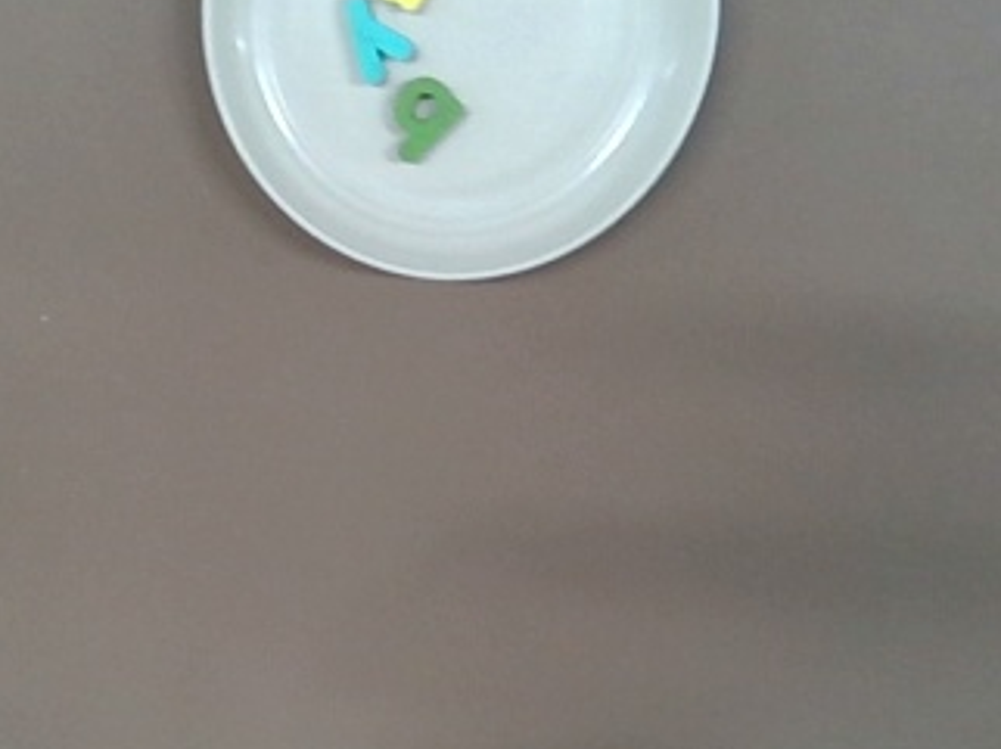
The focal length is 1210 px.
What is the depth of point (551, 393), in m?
0.538
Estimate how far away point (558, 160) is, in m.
0.496
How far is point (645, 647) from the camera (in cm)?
58.3
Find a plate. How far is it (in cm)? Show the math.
Position in the image: (458, 10)
Opposite edges: (200, 7), (719, 7)
Apparent span = 719 - 200 = 519 px
True span: about 19.9 cm
Depth = focal length * true span / apparent span = 1210 * 19.9 / 519 = 46.4 cm
